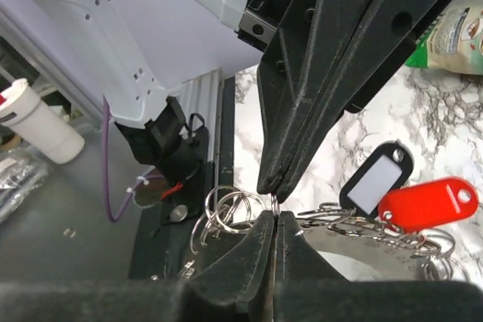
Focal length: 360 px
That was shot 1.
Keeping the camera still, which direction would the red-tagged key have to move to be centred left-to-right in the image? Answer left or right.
Left

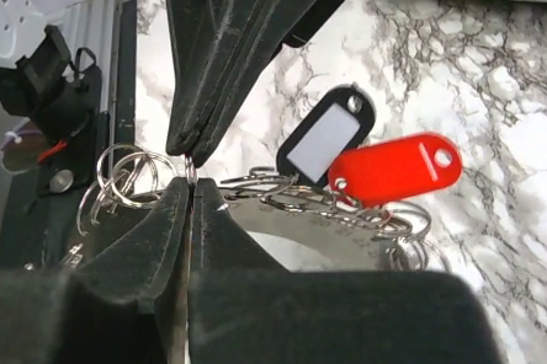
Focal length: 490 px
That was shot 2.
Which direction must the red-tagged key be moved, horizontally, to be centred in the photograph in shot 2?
Left

